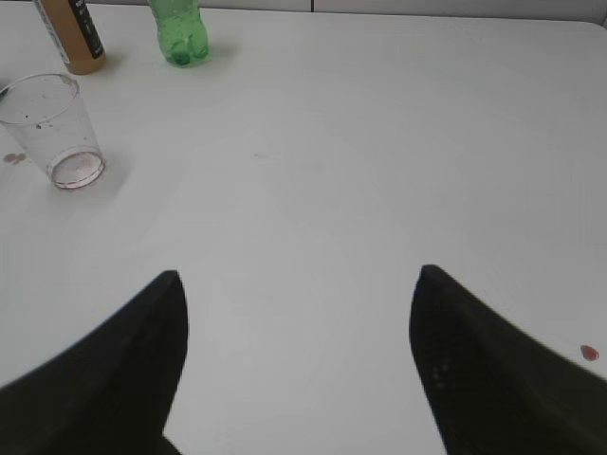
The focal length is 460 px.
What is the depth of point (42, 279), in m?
0.395
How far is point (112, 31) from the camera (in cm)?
64.1
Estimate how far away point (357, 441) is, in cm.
30.8
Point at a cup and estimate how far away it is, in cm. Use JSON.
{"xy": [32, 101], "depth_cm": 42.7}
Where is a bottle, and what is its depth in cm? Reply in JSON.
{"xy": [66, 18], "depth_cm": 53.8}
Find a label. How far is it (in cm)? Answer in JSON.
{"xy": [91, 40], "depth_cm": 56.7}
